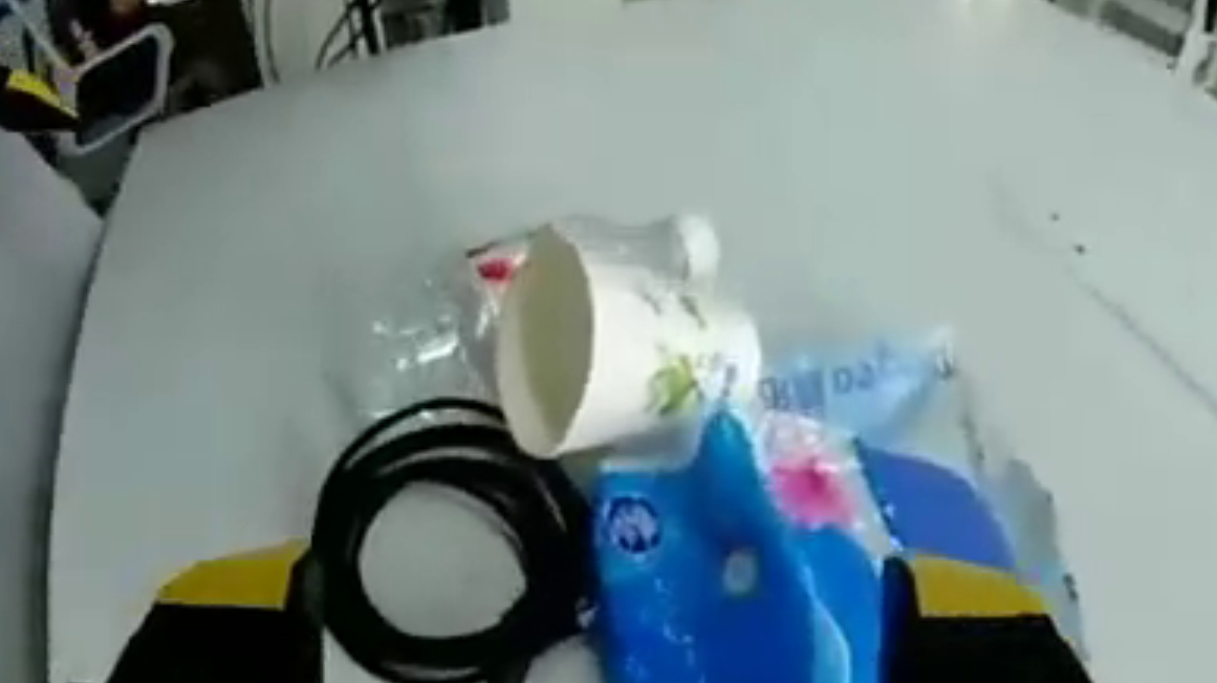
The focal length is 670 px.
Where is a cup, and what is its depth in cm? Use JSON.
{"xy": [614, 350], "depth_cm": 20.4}
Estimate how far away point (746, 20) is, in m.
0.636
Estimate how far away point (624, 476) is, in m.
0.226
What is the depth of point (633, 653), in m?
0.179
